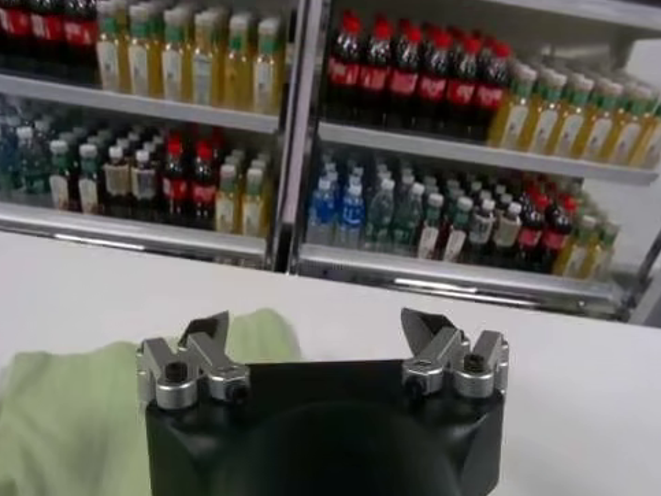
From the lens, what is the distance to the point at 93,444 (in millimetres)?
219

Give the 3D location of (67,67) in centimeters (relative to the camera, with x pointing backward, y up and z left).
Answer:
(-107.3, 42.8, 62.6)

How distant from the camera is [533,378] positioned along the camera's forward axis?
1.023ft

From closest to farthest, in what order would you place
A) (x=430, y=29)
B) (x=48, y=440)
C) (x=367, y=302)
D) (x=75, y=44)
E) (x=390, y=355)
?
(x=48, y=440), (x=390, y=355), (x=367, y=302), (x=75, y=44), (x=430, y=29)

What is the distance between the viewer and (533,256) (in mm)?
1273

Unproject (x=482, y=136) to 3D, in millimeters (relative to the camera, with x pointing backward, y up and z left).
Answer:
(-1165, 285, -389)

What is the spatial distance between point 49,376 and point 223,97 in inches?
38.19

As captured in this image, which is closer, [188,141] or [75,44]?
[75,44]

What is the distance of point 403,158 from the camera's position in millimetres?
1387

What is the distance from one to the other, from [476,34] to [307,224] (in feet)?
2.263

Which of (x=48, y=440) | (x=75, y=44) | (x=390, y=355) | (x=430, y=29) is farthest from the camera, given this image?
(x=430, y=29)

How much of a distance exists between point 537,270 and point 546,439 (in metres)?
1.113

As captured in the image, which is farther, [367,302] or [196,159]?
[196,159]

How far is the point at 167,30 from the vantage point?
1.040 metres

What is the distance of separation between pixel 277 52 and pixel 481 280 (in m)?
0.776

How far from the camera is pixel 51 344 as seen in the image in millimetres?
271

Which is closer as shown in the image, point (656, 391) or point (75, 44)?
point (656, 391)

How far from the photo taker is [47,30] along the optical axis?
102.2 centimetres

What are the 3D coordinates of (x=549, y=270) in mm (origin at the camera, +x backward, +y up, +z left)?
(-1285, -64, -620)

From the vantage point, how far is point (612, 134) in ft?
3.764

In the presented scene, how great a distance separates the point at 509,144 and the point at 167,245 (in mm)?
913

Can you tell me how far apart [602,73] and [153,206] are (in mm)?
1288

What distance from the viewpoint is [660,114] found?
3.696 feet
